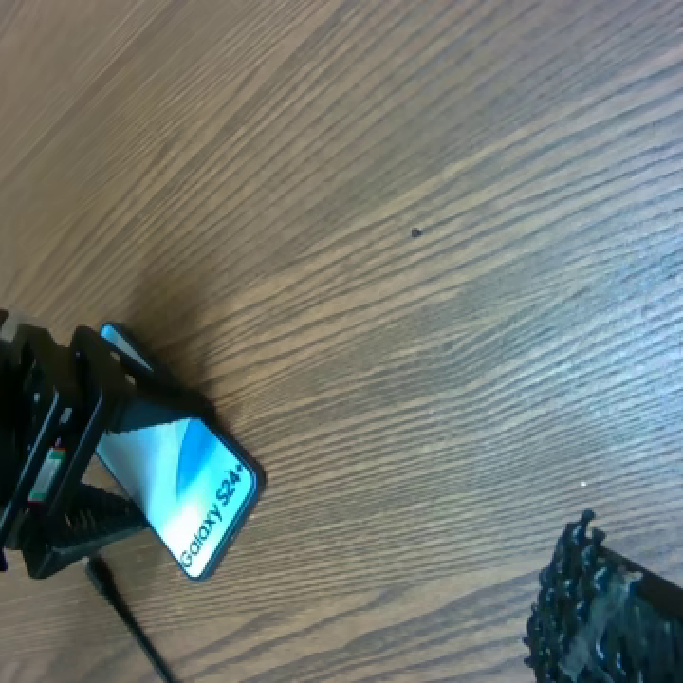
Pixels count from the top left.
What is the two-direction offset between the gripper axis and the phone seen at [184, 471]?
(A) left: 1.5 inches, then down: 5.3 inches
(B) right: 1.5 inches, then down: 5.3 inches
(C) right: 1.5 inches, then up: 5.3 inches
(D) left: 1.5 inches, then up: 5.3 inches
(A)
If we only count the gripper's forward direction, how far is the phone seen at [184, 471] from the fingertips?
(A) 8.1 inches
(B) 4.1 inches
(A)
